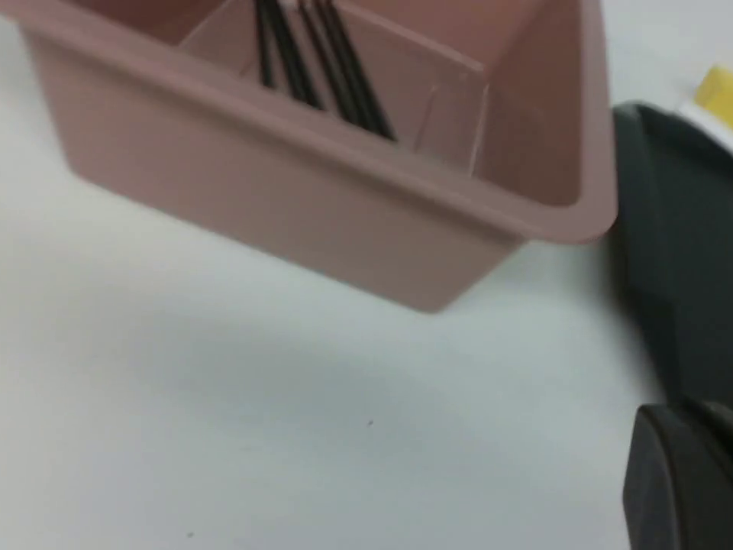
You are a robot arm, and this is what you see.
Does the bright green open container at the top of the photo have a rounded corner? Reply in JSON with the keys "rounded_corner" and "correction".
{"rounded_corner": true, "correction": "The container is dusty pink, not bright green."}

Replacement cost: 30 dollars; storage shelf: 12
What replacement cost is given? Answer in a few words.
30 dollars

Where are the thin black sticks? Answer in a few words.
In the open container

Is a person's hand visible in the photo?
No, there is no person's hand in view.

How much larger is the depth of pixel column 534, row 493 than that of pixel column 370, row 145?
Roughly 41 mm

